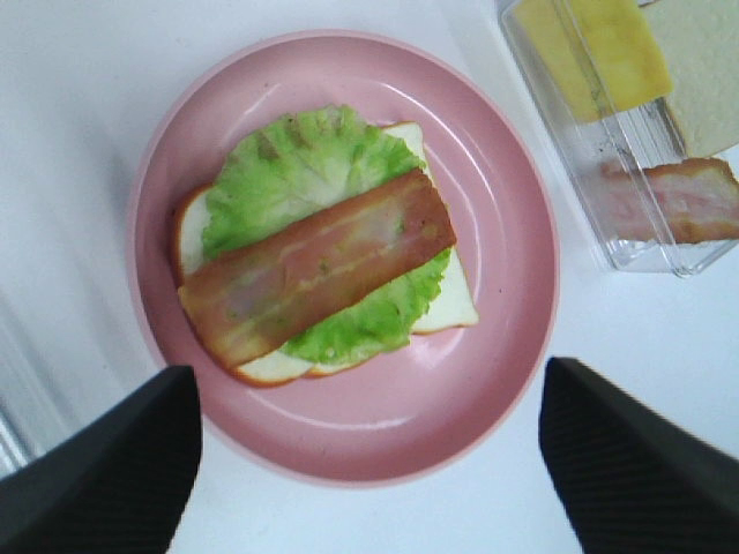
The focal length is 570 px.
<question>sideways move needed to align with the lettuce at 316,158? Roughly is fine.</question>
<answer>Left by 2 centimetres</answer>
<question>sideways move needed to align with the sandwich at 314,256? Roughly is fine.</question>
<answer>Left by 2 centimetres</answer>
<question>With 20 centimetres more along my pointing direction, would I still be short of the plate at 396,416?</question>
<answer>No</answer>
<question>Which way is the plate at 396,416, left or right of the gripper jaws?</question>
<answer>Right</answer>
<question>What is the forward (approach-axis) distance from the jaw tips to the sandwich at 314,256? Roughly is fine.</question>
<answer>About 13 centimetres</answer>
